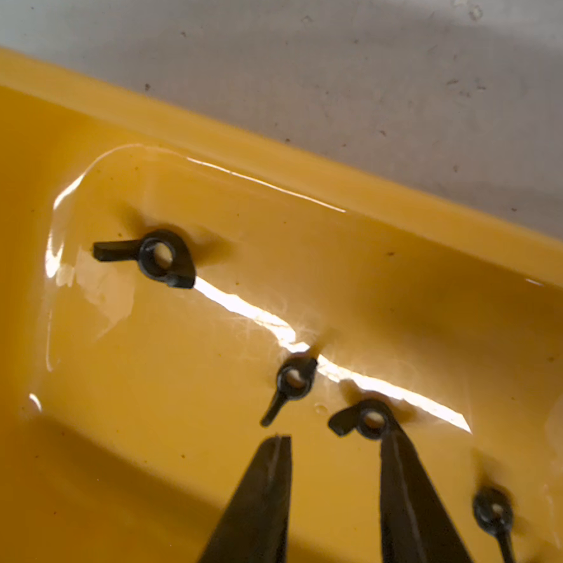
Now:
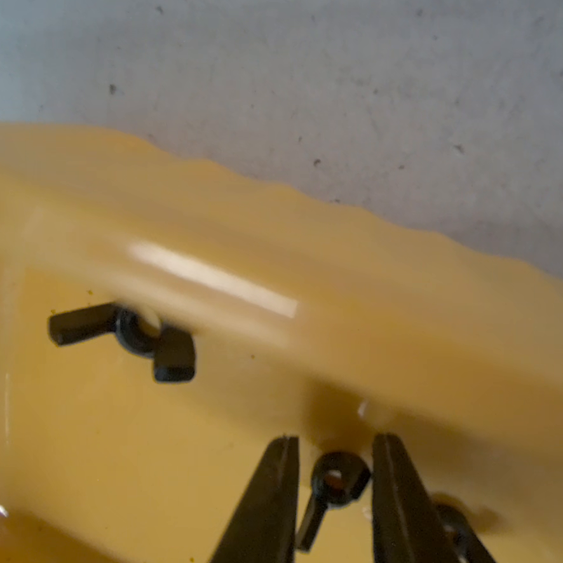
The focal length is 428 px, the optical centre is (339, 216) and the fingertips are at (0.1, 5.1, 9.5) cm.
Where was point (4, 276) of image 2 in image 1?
[57, 220]
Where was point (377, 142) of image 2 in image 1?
[328, 127]
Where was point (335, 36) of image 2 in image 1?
[301, 55]
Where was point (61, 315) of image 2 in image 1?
[101, 243]
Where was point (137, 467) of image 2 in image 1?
[146, 376]
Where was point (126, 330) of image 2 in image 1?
[145, 258]
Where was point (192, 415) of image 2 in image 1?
[190, 329]
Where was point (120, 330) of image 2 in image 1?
[141, 258]
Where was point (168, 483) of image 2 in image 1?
[168, 390]
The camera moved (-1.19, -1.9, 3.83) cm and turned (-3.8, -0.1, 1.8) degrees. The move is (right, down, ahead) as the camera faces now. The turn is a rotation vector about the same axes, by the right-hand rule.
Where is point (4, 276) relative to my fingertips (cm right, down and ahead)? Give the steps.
Same point in image 1: (57, 220)
Lens distortion: small
Without the rotation = (57, 220) rotated by (3.8, 0.1, -1.8) degrees = (58, 200)
Shift in y = 200 - 276 = -76 px
Pixels from centre = 200 - 216 = -16 px
Depth = (focal length · move down - pixels from centre · move ahead) / shift = (428 · (-1.9) - (-16) · 3.83) / (-76) = (-813.2 - (-61.28)) / (-76) = -751.92 / (-76) = 9.9 cm
Right of the camera = (x - centre x) · depth / focal length = (4 - 339) · 9.9 / 428 = -7.7 cm
Down from the camera = (y - centre y) · depth / focal length = (276 - 216) · 9.9 / 428 = 1.4 cm
From the fingertips = (right, down, depth) - fingertips = (-7.7, 1.4, 9.9) - (0.1, 5.1, 9.5) = (-7.8, -3.7, 0.4) cm
If I closed now, would that point be between the fingertips? no
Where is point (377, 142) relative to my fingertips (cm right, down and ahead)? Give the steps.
Same point in image 1: (328, 127)
Lens distortion: small
Without the rotation = (328, 127) rotated by (3.8, 0.1, -1.8) degrees = (325, 97)
Shift in x = 325 - 377 = -52 px
Pixels from centre = 325 - 339 = -14 px
Depth = (focal length · move right - pixels from centre · move ahead) / shift = (428 · (-1.19) - (-14) · 3.83) / (-52) = (-509.32 - (-53.62)) / (-52) = -455.7 / (-52) = 8.8 cm
Right of the camera = (x - centre x) · depth / focal length = (377 - 339) · 8.8 / 428 = 0.8 cm
Down from the camera = (y - centre y) · depth / focal length = (142 - 216) · 8.8 / 428 = -1.5 cm
From the fingertips = (right, down, depth) - fingertips = (0.8, -1.5, 8.8) - (0.1, 5.1, 9.5) = (0.7, -6.6, -0.7) cm
If I closed now, would that point be between the fingertips? no
